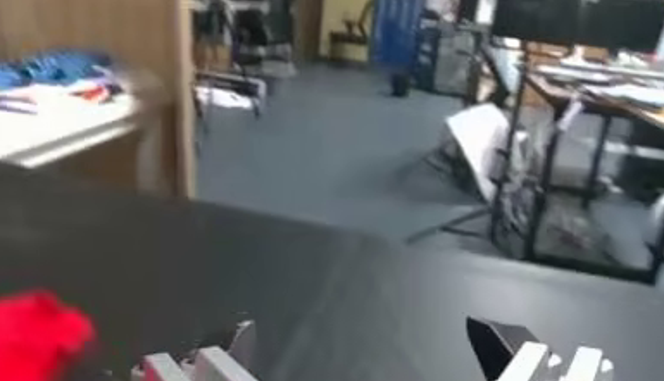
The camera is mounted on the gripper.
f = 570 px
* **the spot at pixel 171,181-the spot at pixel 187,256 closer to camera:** the spot at pixel 187,256
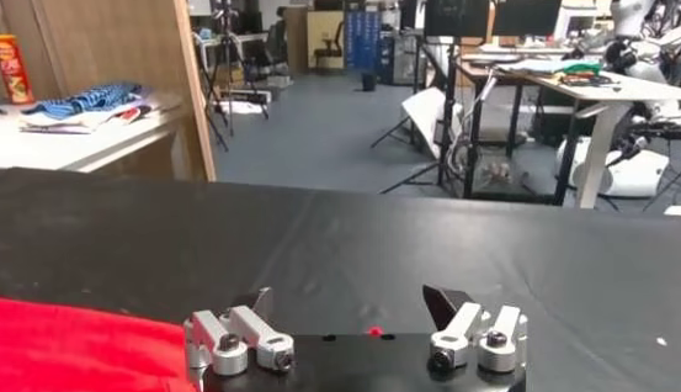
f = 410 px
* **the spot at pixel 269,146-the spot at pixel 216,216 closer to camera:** the spot at pixel 216,216
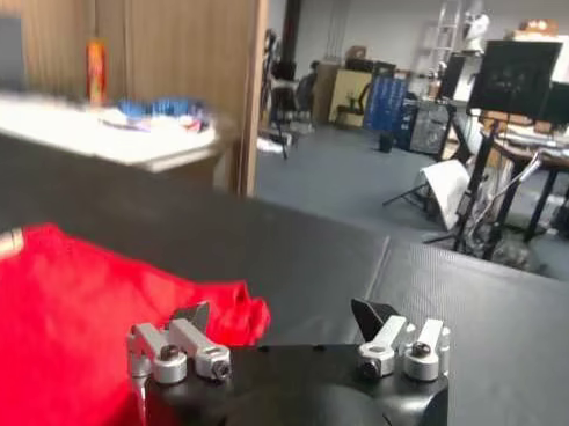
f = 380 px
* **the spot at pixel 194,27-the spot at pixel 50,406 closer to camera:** the spot at pixel 50,406
